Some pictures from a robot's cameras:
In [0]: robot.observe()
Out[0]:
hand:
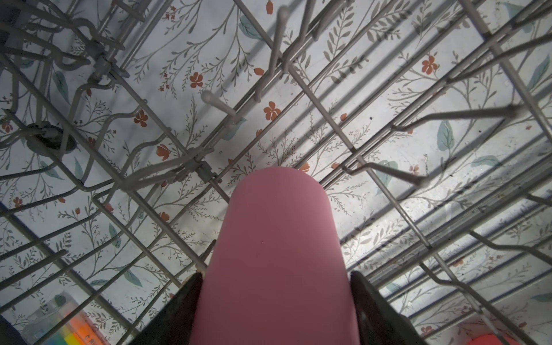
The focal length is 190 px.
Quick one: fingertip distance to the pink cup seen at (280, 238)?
approximately 2.8 cm

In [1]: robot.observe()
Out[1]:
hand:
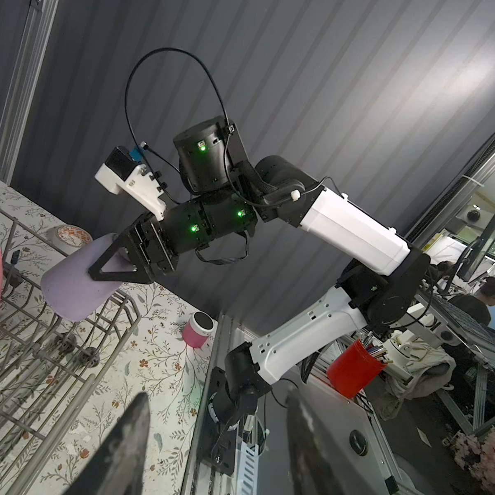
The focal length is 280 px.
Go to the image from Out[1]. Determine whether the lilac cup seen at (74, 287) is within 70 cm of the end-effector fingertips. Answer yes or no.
yes

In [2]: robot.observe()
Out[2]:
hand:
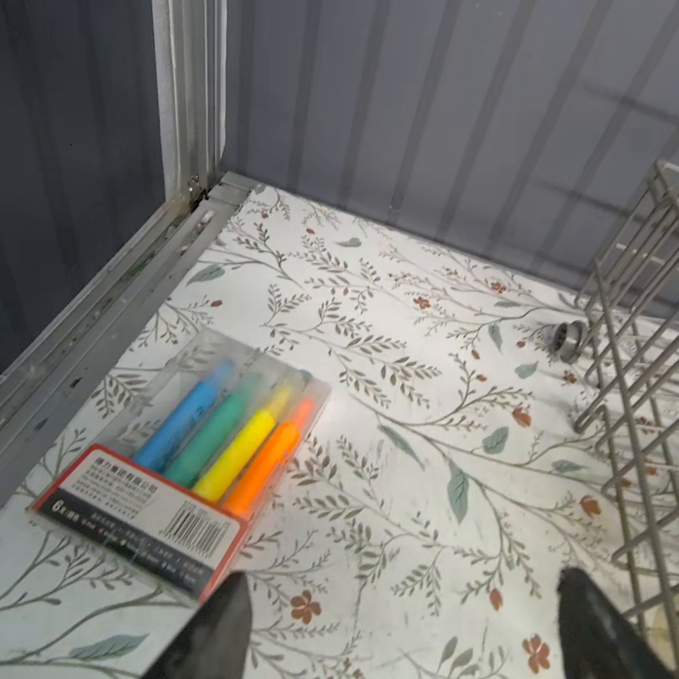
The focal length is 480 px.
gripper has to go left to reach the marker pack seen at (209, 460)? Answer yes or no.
yes

